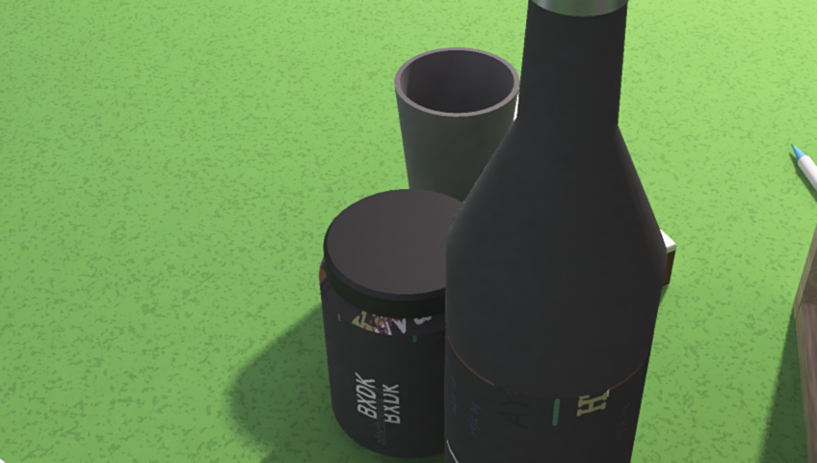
distance from the jar located at x=388, y=320 to the cup located at x=453, y=138? [mm]
=> About 137 millimetres.
Give me the range from the camera to the cup located at x=453, y=138. [mm]
=> About 576 millimetres.
How far is the spot at pixel x=389, y=130 located from the spot at pixel x=405, y=86? [mm]
=> I'd say 143 millimetres.
Compared with the spot at pixel x=389, y=130, is the jar located at x=388, y=320 closer to the camera?
=> yes
Assess if the spot at pixel x=5, y=335 is at a larger distance from the camera than the spot at pixel x=443, y=393.
=> yes
